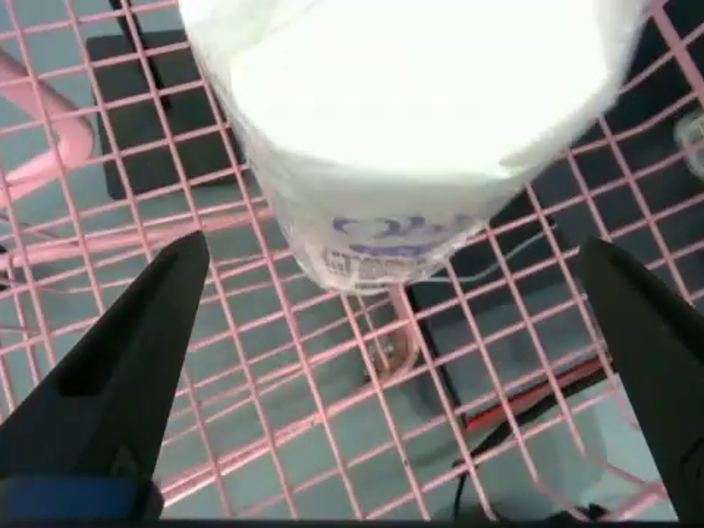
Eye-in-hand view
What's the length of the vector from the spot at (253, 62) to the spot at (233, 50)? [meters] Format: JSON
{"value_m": 0.003}
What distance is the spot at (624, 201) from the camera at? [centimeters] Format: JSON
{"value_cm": 35.7}
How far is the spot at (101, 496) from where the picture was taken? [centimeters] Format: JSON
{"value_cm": 6.3}
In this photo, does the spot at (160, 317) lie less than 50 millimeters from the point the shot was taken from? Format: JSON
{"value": false}
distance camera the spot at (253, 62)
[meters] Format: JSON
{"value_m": 0.071}
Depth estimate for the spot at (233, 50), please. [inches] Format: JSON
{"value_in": 2.8}
